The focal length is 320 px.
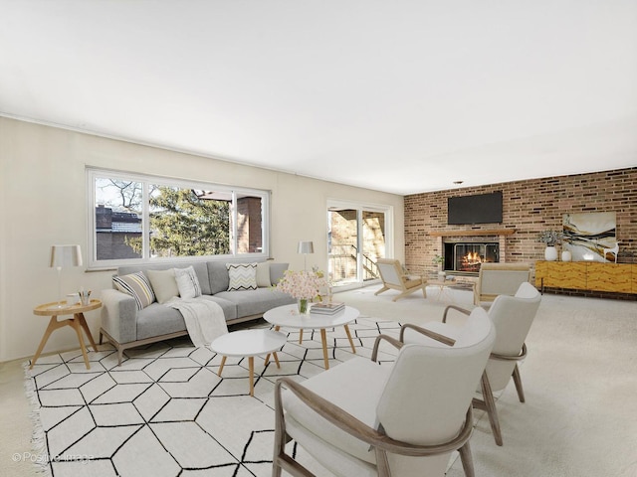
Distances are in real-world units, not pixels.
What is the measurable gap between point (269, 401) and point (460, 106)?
3.22 meters

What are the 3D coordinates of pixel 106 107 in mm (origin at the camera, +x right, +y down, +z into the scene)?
(-2092, -1289, 3145)

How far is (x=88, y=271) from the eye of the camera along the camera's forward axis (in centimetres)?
379

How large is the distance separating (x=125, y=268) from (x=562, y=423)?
4.39 m

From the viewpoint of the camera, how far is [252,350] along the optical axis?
2.52 m

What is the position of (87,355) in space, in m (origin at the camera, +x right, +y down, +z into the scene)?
(-2.23, 1.13, 3.07)

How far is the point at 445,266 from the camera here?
8.47 m

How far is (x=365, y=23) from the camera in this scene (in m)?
1.97

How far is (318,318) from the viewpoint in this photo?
3.12 m

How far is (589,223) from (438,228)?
123 inches

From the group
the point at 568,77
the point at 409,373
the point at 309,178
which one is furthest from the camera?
the point at 309,178

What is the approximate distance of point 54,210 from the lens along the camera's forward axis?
357 cm

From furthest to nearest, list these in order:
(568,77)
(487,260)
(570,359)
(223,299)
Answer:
(487,260), (223,299), (570,359), (568,77)

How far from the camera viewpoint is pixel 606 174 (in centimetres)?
638

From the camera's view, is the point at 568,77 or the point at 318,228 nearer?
the point at 568,77

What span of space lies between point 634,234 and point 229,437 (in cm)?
788

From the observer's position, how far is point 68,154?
3.67m

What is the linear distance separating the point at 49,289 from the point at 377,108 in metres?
4.06

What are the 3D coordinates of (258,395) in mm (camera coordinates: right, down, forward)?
(-472, 1228, 2502)

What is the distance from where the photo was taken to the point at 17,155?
132 inches

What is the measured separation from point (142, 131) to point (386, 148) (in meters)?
3.19

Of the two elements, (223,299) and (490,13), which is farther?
(223,299)

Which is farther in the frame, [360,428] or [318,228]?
[318,228]
